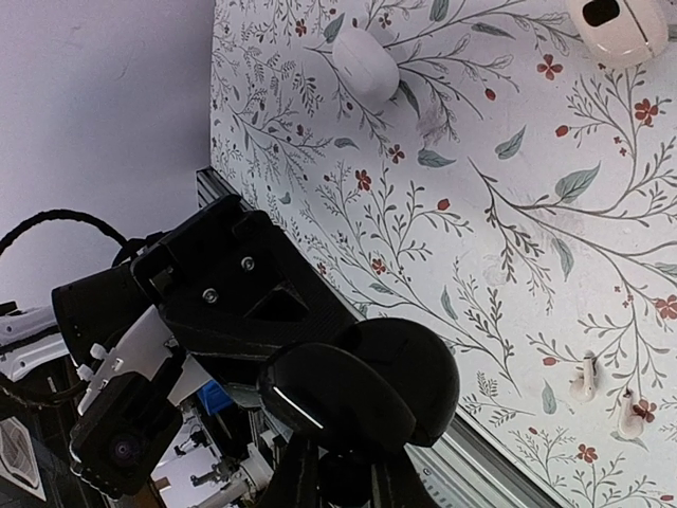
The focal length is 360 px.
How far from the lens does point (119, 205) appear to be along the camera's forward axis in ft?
1.888

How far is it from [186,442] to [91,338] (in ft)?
13.175

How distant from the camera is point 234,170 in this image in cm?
50.5

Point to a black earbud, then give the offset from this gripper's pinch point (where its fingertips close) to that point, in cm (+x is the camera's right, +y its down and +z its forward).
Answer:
[346, 474], offset (0.0, -0.2, -2.2)

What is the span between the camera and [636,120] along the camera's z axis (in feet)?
0.424

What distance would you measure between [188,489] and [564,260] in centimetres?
357.8

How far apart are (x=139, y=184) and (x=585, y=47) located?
2.180ft

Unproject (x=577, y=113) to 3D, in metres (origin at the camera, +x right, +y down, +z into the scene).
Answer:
(0.126, -0.073, 0.154)

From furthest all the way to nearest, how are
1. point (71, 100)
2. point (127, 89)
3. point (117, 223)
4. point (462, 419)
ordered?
1. point (117, 223)
2. point (127, 89)
3. point (71, 100)
4. point (462, 419)

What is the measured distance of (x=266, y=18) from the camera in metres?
0.335

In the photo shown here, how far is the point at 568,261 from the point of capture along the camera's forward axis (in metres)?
0.184

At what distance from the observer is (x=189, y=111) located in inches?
22.28

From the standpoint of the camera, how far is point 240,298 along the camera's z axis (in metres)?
0.144

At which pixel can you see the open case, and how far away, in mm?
[423, 370], 94 mm

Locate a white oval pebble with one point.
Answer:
(365, 64)

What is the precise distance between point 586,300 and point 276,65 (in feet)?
1.166

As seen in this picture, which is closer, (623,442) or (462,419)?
(623,442)

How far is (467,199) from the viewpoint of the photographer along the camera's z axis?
23.0 centimetres

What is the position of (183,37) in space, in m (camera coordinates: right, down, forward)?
(-0.255, -0.349, 0.480)

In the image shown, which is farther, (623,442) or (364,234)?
(364,234)
